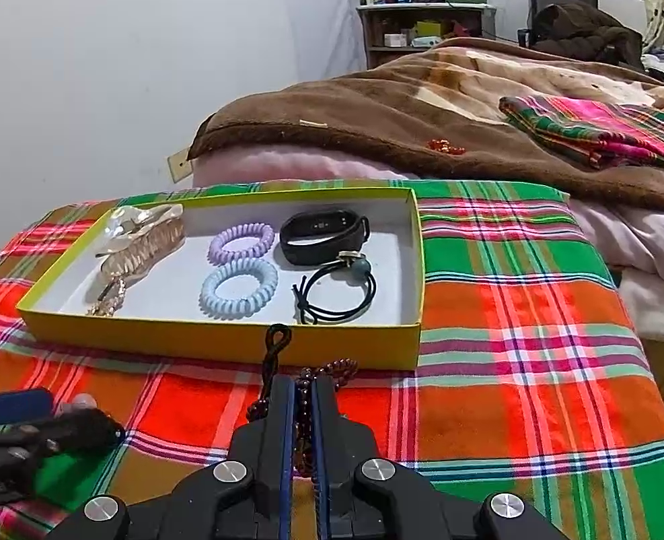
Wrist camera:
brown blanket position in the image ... <422, 116>
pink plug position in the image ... Pink plug not visible.
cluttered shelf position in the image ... <422, 19>
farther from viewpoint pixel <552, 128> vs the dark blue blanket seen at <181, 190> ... Not in this picture.
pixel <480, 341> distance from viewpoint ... 221 mm.
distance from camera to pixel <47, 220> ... 437 mm.
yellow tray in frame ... YES.
